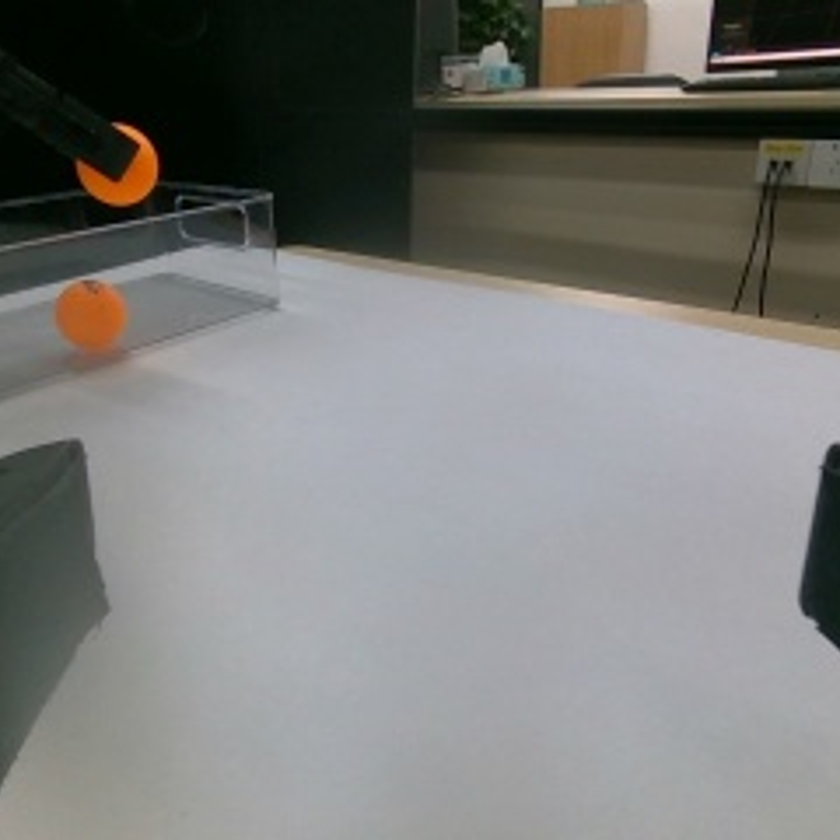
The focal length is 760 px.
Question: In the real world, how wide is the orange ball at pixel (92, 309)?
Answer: 38 millimetres

